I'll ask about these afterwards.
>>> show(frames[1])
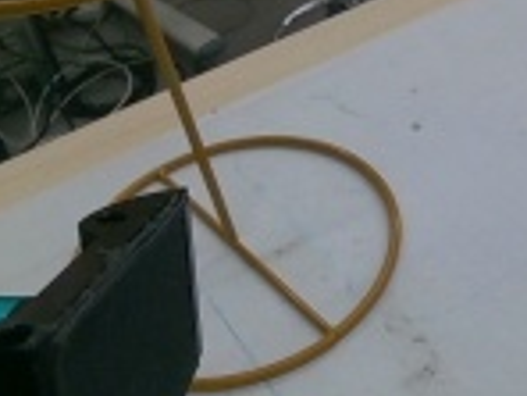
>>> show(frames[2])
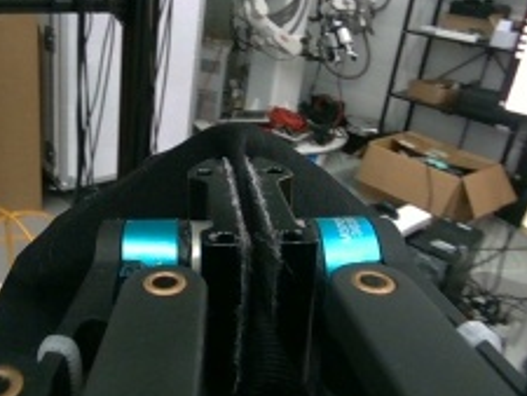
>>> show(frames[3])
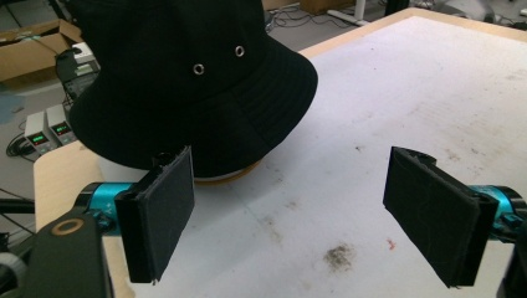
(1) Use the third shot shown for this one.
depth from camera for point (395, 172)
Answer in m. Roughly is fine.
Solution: about 0.09 m
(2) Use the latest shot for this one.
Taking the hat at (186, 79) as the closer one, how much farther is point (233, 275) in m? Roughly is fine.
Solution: about 0.04 m
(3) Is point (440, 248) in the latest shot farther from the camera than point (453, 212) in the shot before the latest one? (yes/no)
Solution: no
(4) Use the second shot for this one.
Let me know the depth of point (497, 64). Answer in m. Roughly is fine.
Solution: about 3.02 m
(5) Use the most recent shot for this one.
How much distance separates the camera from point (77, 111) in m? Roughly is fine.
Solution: about 0.28 m
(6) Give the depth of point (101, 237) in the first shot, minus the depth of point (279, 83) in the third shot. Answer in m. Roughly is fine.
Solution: -0.16 m
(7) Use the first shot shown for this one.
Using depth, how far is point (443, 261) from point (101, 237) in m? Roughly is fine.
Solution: about 0.27 m
